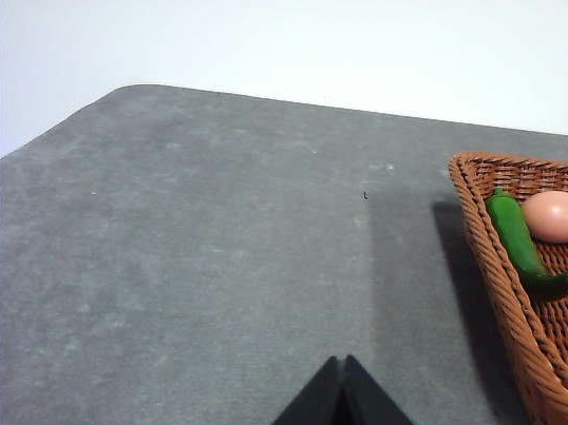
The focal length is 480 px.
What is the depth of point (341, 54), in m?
0.680
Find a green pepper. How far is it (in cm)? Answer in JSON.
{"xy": [526, 248], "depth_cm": 34.7}
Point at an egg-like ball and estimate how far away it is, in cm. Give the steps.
Position in the image: (557, 214)
Edge pixels: (558, 191), (558, 243)
Apparent size = 243 - 191 = 52 px
Physical size ≈ 4.3 cm
Depth = focal length · physical size / apparent size = 480 · 4.3 / 52 = 39.7 cm
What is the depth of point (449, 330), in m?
0.320
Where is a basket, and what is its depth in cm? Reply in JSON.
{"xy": [526, 349], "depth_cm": 22.3}
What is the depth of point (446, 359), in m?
0.297
